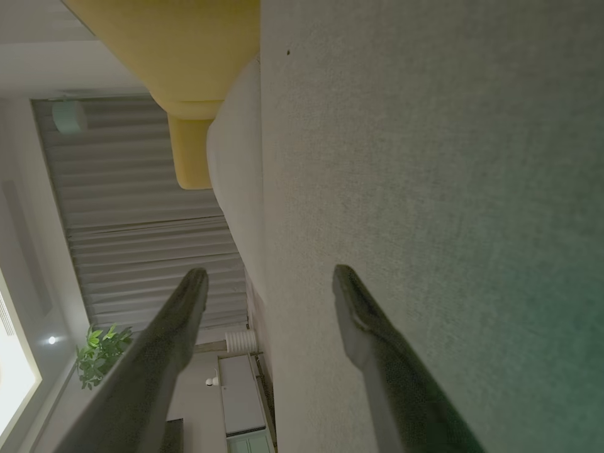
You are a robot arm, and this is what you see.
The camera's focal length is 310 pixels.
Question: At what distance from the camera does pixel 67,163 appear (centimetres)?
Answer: 324.8cm

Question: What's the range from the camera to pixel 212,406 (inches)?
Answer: 114.9in

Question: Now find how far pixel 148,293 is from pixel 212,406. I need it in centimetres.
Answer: 174.5cm

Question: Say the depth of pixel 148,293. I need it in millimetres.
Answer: 3850mm

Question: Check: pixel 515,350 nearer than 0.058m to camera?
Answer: No

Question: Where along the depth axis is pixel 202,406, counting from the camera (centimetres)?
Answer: 291.6cm

